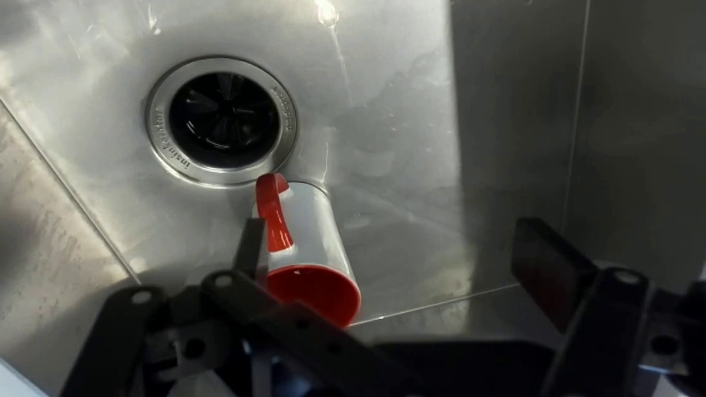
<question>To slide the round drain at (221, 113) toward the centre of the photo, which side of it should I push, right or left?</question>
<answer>left</answer>
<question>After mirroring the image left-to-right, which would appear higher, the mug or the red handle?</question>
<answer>the red handle</answer>
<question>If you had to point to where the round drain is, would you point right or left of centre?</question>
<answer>left</answer>
